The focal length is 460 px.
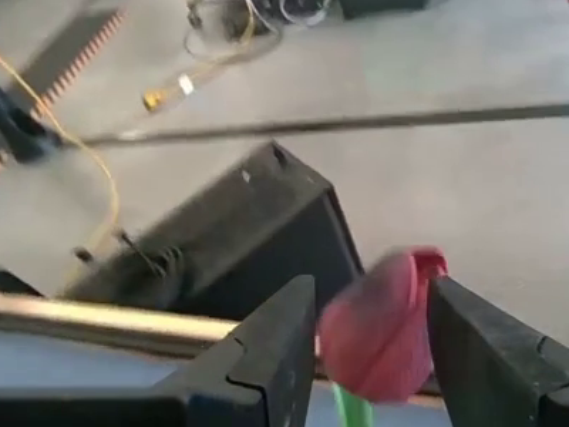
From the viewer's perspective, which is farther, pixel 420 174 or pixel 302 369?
pixel 420 174

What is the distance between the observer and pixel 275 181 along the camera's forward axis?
104.0cm

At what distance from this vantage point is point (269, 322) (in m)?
0.079

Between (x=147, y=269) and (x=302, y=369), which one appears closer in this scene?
(x=302, y=369)

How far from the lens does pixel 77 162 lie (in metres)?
2.527

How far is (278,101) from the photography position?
2.325 m

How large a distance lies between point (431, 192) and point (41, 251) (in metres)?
1.697

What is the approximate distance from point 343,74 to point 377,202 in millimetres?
889

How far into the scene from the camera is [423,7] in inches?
96.98

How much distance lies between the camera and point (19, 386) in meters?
0.544

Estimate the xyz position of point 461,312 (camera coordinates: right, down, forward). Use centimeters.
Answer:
(3.2, 1.8, 8.0)

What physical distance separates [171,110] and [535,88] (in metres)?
1.821

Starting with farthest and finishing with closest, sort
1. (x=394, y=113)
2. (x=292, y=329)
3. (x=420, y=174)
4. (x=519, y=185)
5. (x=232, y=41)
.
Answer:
(x=232, y=41)
(x=394, y=113)
(x=420, y=174)
(x=519, y=185)
(x=292, y=329)

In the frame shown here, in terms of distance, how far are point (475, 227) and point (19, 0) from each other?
16.075 feet

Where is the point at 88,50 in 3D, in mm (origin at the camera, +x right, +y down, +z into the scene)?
(-1380, -1156, 3414)

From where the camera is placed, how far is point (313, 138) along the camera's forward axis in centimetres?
206.0

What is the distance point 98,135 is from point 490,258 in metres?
2.160

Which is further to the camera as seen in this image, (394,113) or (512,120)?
(394,113)

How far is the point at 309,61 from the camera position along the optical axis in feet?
8.117

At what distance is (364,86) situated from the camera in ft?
7.168

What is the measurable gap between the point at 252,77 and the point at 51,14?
2.574 metres

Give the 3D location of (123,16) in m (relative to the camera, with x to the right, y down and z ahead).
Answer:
(-1.230, -1.512, 3.668)

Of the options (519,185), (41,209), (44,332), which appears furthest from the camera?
(41,209)
